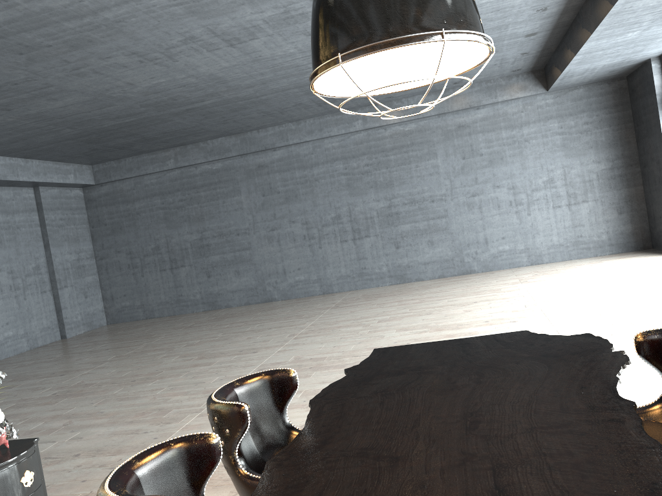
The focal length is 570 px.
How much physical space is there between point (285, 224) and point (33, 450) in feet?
36.9

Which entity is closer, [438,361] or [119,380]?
[438,361]

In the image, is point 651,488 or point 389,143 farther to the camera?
point 389,143

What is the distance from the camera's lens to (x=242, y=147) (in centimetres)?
1438

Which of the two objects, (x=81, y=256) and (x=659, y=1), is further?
(x=81, y=256)

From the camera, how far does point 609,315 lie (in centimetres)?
717

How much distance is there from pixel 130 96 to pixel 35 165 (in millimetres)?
5283

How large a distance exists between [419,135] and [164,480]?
1250cm

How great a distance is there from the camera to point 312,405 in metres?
2.56

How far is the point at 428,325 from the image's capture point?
27.6 feet

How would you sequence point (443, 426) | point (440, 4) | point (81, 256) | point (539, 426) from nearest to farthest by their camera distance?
point (440, 4), point (539, 426), point (443, 426), point (81, 256)

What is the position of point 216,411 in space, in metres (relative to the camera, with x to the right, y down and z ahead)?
(-0.44, 0.65, 2.22)

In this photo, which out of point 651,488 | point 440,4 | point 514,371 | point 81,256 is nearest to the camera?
point 651,488

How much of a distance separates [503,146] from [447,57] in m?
11.7

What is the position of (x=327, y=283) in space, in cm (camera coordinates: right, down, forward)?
(-9, 104, 1431)

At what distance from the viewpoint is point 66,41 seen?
22.0 feet

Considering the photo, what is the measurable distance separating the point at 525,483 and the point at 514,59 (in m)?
11.2

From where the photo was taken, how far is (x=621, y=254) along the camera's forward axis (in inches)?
496

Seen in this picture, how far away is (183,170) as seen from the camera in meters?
15.0

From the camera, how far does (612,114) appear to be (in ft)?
41.4

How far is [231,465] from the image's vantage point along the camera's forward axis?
2209 mm

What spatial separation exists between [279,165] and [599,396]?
41.8 ft

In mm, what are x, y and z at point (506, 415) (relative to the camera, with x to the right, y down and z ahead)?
(630, 623, 2059)
